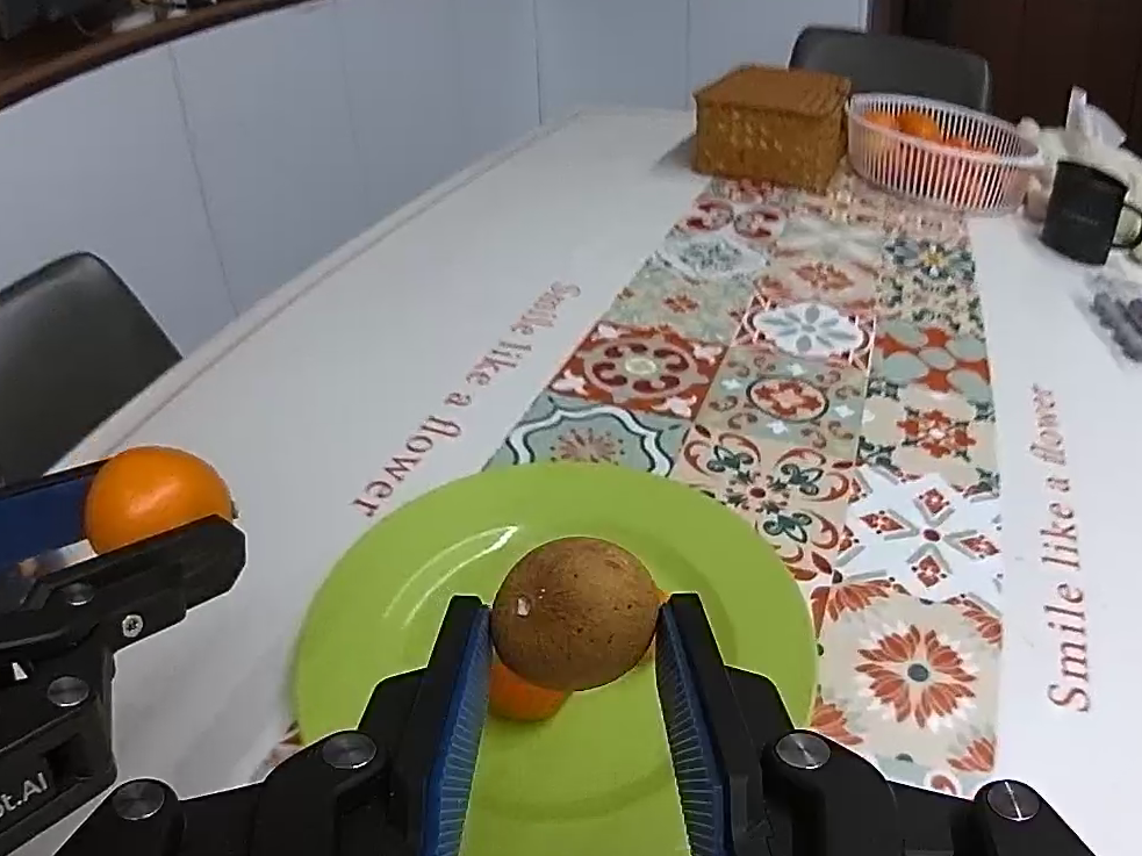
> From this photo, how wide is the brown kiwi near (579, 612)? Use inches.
1.0 inches.
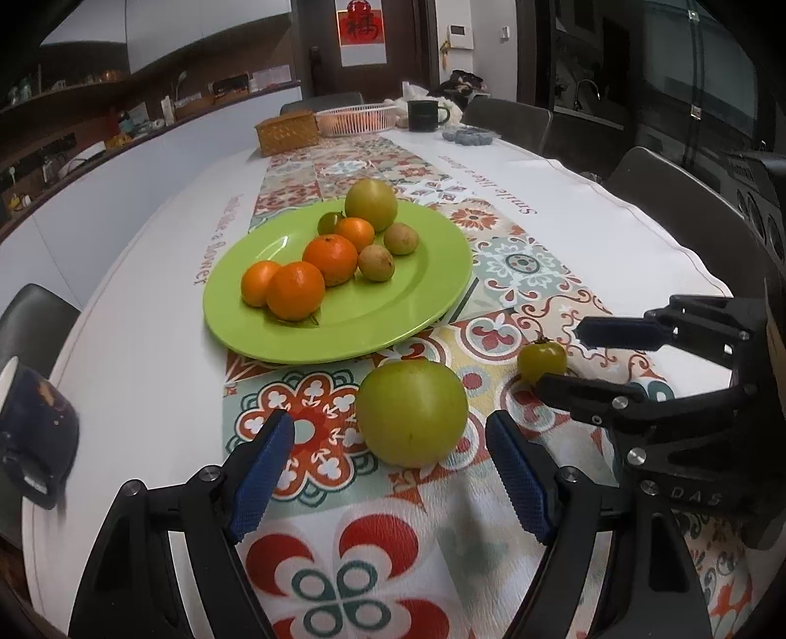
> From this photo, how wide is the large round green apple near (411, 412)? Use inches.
1.9 inches.
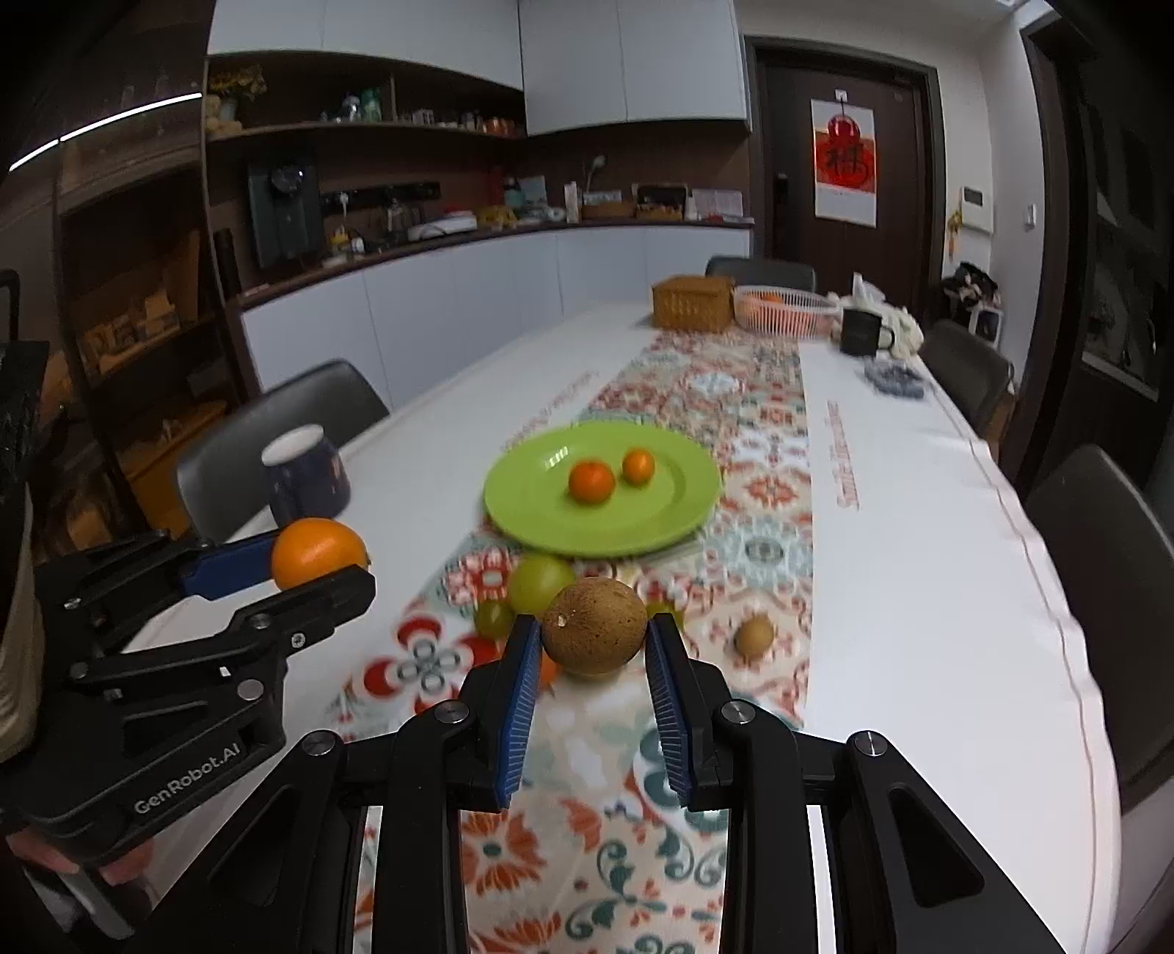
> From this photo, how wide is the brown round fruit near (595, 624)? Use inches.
1.1 inches.
